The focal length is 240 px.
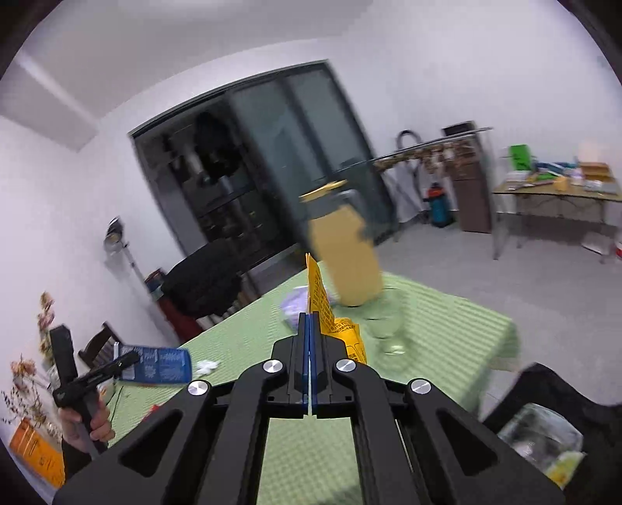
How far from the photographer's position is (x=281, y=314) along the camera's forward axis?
743 mm

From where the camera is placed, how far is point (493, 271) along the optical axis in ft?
4.479

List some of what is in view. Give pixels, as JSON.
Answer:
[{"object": "yellow snack wrapper", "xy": [325, 307]}]

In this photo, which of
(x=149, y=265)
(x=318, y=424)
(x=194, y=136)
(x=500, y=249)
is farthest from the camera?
(x=194, y=136)

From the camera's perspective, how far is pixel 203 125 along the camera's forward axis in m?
2.327

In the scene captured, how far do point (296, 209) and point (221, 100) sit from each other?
1500 mm

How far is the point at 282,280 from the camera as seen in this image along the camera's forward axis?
3.041 metres

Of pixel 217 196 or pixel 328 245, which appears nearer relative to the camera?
pixel 328 245

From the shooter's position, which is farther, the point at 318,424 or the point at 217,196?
the point at 217,196

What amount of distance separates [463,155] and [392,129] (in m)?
1.280

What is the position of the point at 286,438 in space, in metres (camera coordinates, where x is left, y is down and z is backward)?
(0.039, 0.305, -0.320)

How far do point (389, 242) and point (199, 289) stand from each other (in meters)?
2.157

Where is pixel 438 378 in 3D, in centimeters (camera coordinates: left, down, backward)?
(-20.7, 19.4, -30.7)

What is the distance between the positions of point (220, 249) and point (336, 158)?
5.675 feet

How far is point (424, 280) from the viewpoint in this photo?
1.739 meters

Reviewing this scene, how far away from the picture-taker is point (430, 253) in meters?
2.052

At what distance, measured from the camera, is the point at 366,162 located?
2.553 m

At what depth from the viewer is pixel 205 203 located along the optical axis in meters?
3.478
